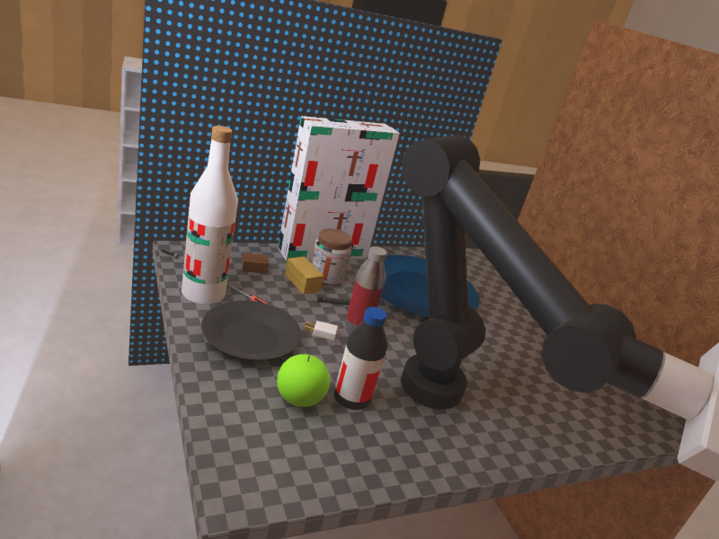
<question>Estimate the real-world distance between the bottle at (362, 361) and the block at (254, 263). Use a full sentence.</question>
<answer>A straight line from the bottle at (362, 361) to the block at (254, 263) would be 15.7 in long.</answer>
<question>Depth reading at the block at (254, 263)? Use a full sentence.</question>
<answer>The camera is separated from the block at (254, 263) by 45.0 in.</answer>
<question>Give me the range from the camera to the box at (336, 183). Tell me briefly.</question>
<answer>The box at (336, 183) sits 46.3 in from the camera.</answer>
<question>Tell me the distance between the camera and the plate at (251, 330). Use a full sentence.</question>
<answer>Measured from the camera, the plate at (251, 330) is 38.7 in away.</answer>
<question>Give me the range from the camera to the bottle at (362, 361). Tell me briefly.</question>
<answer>The bottle at (362, 361) sits 32.9 in from the camera.</answer>
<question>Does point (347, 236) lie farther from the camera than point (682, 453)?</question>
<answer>Yes</answer>
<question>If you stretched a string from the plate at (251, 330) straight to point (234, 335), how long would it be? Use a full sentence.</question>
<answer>As the crow flies, the plate at (251, 330) to point (234, 335) is 1.3 in.</answer>
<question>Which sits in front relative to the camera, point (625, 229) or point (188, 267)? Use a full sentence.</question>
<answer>In the comparison between point (625, 229) and point (188, 267), the closer to the camera is point (188, 267).</answer>
